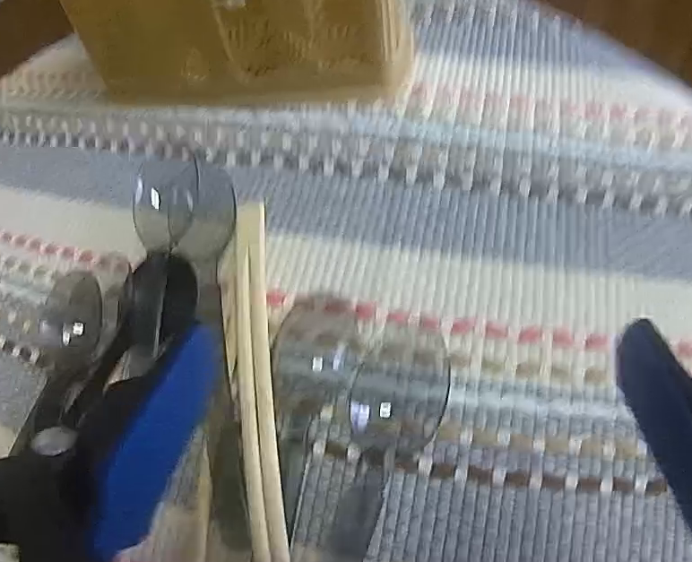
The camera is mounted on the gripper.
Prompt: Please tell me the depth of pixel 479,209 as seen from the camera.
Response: Close to 229 mm.

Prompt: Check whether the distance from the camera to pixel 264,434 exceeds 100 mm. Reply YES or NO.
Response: YES

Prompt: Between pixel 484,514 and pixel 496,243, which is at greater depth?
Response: Pixel 496,243.

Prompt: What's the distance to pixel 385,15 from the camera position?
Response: Roughly 230 mm.

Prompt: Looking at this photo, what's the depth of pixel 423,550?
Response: Depth: 173 mm.

